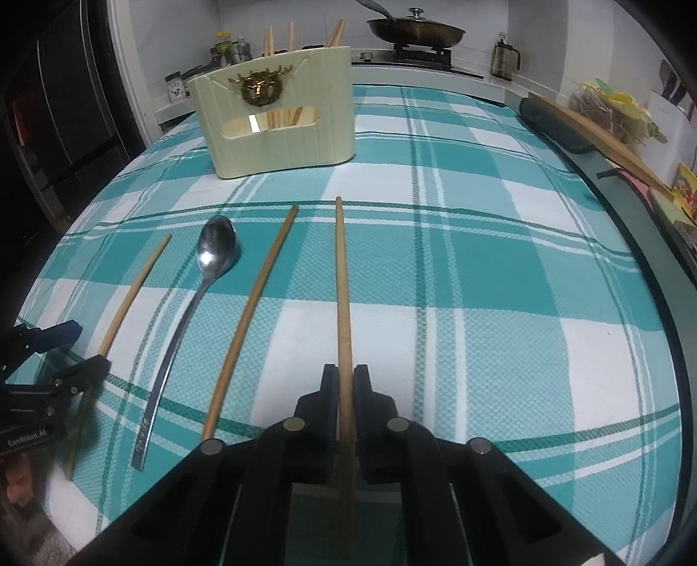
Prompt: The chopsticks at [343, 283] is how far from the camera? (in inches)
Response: 6.3

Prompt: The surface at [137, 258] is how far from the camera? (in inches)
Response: 7.8

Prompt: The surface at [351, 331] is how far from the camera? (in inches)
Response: 5.7

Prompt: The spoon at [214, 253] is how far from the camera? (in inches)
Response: 6.6

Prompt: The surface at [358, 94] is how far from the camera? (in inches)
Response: 17.9

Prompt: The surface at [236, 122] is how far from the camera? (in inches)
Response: 7.9

